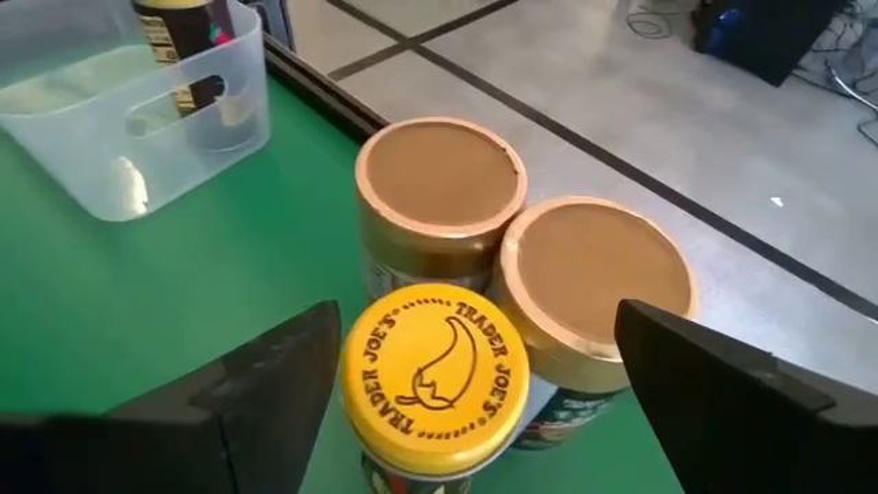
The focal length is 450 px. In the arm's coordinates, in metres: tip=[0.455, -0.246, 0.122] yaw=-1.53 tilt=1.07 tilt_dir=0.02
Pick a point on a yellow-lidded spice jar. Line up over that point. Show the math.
Yellow-lidded spice jar: at (432, 369)
Where the gripper would land: (475, 339)
Gap right in the image ≈ -0.010 m
Gap up in the image ≈ -0.009 m
Image right, in the arm's axes = (cos(yaw), sin(yaw)) = (cos(-1.53), sin(-1.53)) = (0.041, -0.999)
Image up, in the arm's axes = (-sin(yaw), cos(yaw)) = (0.999, 0.041)
Move = gap right * image right + gap up * image up = -0.010 * (0.041, -0.999) + (-0.009) * (0.999, 0.041) = (-0.009, 0.010) m
New position = tip + move = (0.455, -0.246) + (-0.009, 0.010) = (0.446, -0.236) m
Length of the move = sqrt((-0.009)^2 + 0.010^2) = 0.013 m
Already lined up (within 0.02 m)? 0.013 < 0.02, so yes
